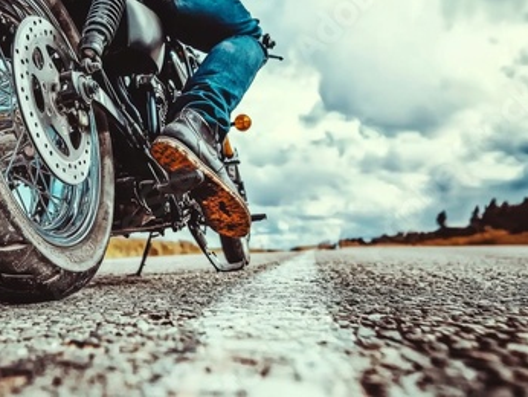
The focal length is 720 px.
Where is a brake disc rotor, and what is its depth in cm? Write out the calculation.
Position in the image: (45, 104)
Edges: (26, 19), (72, 183)
Size in pixels = sqrt((72 - 26)^2 + (183 - 19)^2) = 170 px
Real size ≈ 28.1 cm
Depth = focal length * real size / size in pixels = 720 * 28.1 / 170 = 119.0 cm
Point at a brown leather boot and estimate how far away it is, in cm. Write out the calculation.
Position in the image: (203, 158)
Edges: (173, 121), (243, 235)
Size in pixels = sqrt((243 - 173)^2 + (235 - 121)^2) = 134 px
Real size ≈ 24.9 cm
Depth = focal length * real size / size in pixels = 720 * 24.9 / 134 = 133.8 cm
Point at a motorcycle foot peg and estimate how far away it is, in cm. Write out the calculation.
Position in the image: (182, 182)
Edges: (156, 188), (203, 176)
Size in pixels = sqrt((203 - 156)^2 + (188 - 176)^2) = 49 px
Real size ≈ 8.9 cm
Depth = focal length * real size / size in pixels = 720 * 8.9 / 49 = 130.8 cm
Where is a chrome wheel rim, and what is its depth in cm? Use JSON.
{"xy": [11, 124], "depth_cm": 123.7}
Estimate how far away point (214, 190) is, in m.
1.37
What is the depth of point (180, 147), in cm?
125.1
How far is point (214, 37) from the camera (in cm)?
147.0
